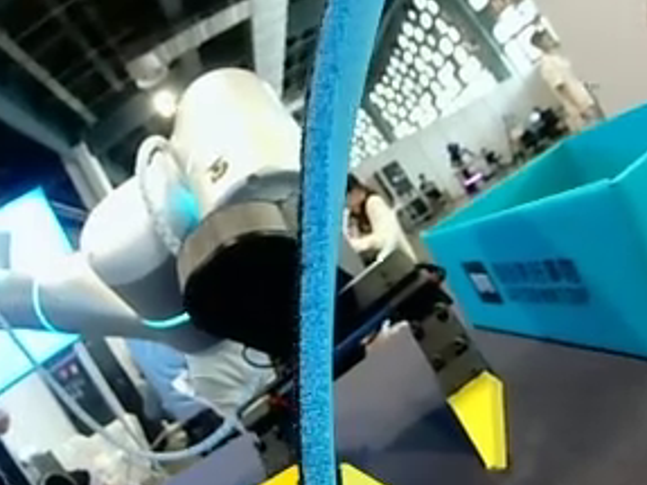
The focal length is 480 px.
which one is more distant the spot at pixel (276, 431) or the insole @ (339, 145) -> the spot at pixel (276, 431)
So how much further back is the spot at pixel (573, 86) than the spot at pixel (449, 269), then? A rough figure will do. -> ~411 cm
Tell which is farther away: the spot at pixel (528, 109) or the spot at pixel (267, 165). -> the spot at pixel (528, 109)
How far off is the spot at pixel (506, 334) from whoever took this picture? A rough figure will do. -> ~52 cm
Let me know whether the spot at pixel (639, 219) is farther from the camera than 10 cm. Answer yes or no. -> yes
